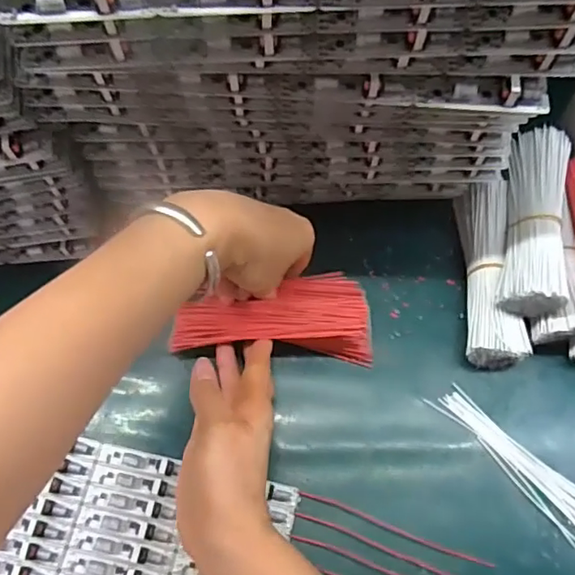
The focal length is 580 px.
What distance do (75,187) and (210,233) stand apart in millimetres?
176

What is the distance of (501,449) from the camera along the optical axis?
16.38 inches

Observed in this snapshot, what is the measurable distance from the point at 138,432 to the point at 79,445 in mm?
43

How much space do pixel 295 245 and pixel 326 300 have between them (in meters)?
0.08

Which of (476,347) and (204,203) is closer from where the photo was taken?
(204,203)

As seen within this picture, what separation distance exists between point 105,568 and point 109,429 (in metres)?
0.10

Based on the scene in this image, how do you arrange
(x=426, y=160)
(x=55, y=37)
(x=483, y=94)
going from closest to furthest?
(x=55, y=37), (x=483, y=94), (x=426, y=160)

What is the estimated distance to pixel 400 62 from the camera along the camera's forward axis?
31.1cm

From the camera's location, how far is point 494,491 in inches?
15.90

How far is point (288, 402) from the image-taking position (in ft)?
1.44

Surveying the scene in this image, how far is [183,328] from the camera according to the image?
1.413 feet

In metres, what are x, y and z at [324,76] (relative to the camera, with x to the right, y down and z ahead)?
(0.020, -0.114, 0.321)

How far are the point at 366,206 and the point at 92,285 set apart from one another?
0.27 metres

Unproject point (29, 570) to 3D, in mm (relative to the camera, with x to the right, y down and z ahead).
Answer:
(-179, 197, 387)

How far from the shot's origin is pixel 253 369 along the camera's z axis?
390 millimetres

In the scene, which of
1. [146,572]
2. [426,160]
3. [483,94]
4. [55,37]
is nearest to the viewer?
[55,37]

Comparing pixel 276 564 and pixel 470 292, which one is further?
pixel 470 292

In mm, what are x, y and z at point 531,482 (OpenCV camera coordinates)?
(175, 140, 407)

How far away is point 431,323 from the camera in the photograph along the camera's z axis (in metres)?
0.46

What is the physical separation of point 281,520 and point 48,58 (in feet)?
1.06

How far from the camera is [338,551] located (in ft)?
1.29

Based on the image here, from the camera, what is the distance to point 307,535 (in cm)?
39.8

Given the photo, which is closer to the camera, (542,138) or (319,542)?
(319,542)
